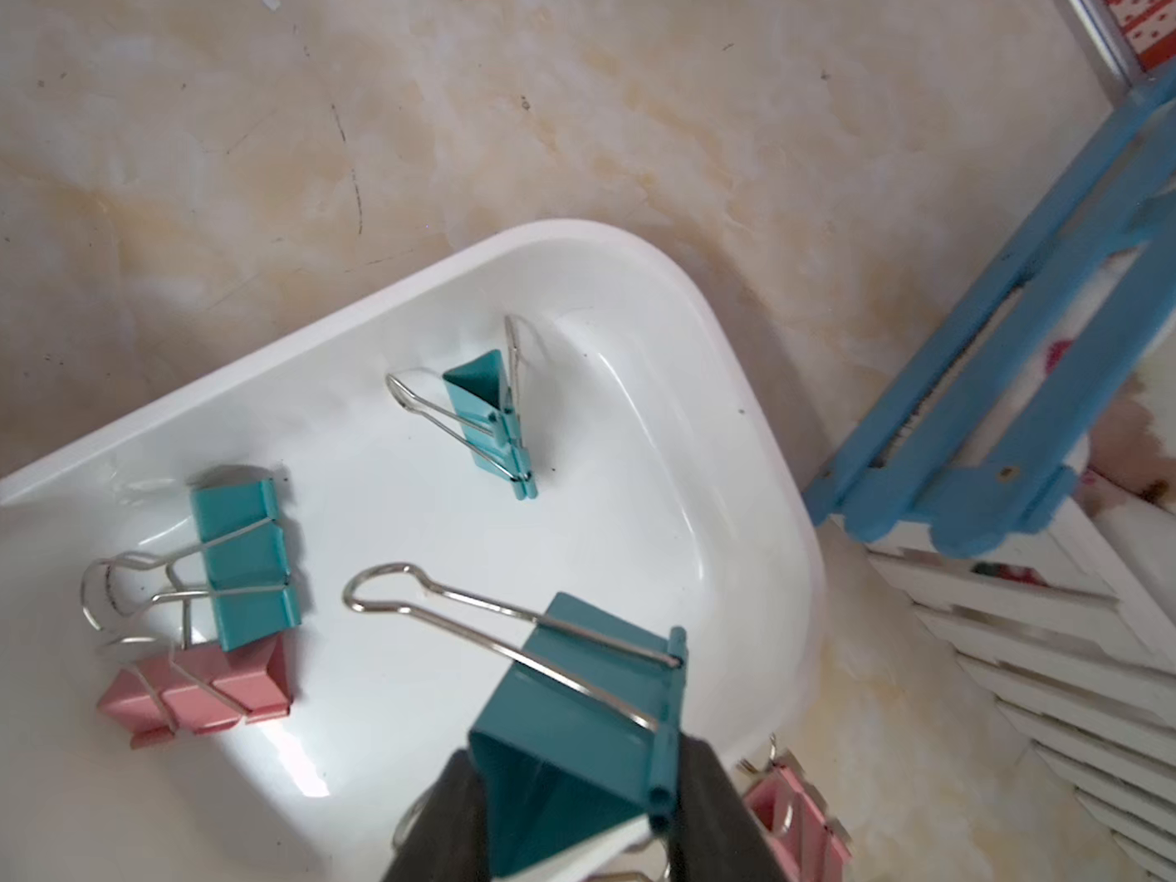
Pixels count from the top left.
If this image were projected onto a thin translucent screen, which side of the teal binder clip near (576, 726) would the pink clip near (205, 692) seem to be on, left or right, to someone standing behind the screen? right
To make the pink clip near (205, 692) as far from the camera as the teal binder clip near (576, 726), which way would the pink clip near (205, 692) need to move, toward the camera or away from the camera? toward the camera
